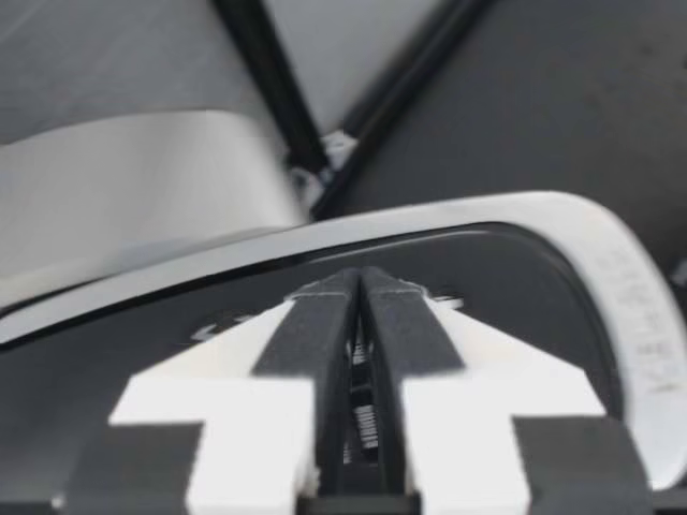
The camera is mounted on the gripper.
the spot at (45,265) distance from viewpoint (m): 0.207
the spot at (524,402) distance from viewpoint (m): 0.064
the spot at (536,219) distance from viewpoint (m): 0.199
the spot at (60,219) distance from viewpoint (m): 0.215
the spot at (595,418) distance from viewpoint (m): 0.061
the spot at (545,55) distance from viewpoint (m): 0.533
